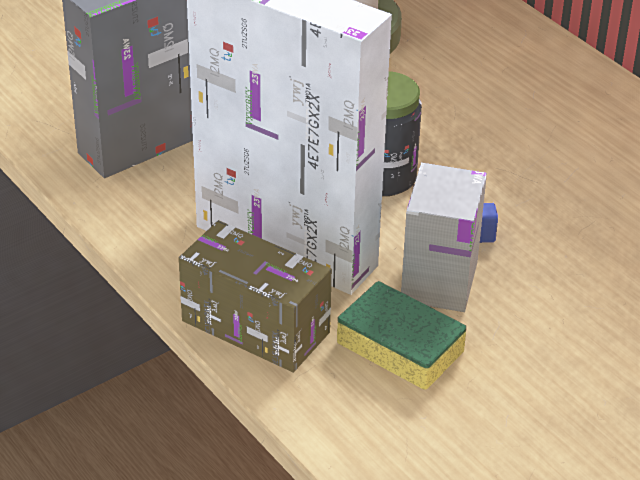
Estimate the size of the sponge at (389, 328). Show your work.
Physical span ~ 11.3 cm
Edge pixels: (348, 307), (453, 361)
Span in the image = sqrt((453 - 348)**2 + (361 - 307)**2) = 118 px
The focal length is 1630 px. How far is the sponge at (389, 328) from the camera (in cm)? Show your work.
Depth = focal length * physical span / span in the image = 1630 * 11.3 / 118 = 156.1 cm
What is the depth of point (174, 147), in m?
1.809
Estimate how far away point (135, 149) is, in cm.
177.3
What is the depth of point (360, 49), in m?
1.440
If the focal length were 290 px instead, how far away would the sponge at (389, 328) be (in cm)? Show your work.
Depth = focal length * physical span / span in the image = 290 * 11.3 / 118 = 27.8 cm
